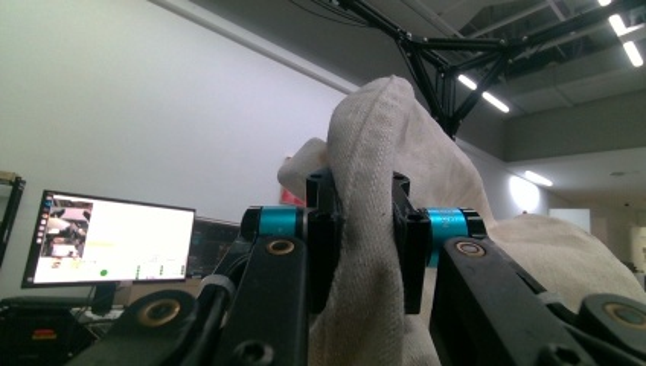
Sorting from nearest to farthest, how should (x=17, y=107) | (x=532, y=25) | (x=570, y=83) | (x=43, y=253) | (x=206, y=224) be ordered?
(x=43, y=253) → (x=206, y=224) → (x=17, y=107) → (x=532, y=25) → (x=570, y=83)

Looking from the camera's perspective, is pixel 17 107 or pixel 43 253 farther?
pixel 17 107

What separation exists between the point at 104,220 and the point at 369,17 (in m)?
1.378

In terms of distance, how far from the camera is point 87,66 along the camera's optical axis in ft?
8.171

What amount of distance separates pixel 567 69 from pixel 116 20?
18.819 feet

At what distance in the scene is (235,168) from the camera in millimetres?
3110

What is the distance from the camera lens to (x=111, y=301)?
1.473 meters

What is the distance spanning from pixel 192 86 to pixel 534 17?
367.8cm

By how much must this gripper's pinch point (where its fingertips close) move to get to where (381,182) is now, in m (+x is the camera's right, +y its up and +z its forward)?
(0.008, 0.008, -0.012)

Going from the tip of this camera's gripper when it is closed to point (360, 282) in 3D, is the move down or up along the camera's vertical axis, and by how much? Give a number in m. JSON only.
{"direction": "down", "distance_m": 0.019}

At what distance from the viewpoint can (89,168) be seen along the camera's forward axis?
8.105 ft

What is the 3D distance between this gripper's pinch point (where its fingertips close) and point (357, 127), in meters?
0.029

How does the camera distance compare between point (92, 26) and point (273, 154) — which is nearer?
point (92, 26)

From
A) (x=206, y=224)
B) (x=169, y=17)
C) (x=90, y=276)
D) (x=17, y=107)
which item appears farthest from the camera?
(x=169, y=17)

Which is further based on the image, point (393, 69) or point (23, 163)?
point (393, 69)

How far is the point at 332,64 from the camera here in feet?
12.388

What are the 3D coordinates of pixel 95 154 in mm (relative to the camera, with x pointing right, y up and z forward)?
(-1730, 212, 2493)

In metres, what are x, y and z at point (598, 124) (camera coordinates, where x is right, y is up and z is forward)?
(4.139, 0.881, 4.941)

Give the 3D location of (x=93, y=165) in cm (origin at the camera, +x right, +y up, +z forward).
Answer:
(-173.8, 13.1, 248.7)

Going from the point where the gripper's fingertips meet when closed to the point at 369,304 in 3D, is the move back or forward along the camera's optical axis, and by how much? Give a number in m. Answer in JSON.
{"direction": "back", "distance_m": 0.025}

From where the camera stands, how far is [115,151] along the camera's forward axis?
2.567 metres

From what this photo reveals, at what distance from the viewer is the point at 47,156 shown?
2338 millimetres

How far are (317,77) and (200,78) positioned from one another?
4.129 feet

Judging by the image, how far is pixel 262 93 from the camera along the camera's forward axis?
10.777 ft

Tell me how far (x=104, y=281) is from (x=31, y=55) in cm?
197.0

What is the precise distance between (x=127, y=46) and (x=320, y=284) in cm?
320.2

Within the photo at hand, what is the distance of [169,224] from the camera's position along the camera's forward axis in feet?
5.205
